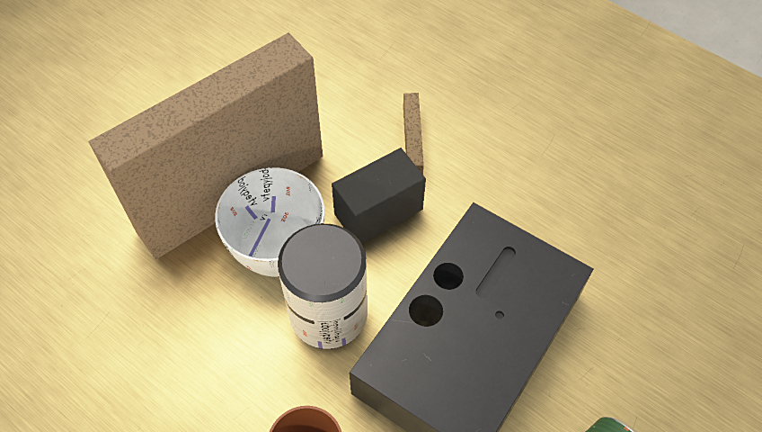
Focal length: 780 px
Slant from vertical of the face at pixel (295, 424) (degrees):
1
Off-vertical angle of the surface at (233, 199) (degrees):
9
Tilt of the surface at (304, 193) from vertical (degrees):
11
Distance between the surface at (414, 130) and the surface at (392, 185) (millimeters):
102
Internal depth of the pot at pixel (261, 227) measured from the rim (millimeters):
57
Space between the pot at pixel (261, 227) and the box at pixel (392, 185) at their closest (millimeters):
15
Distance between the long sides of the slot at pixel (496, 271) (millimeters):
12
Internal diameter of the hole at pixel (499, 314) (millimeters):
8
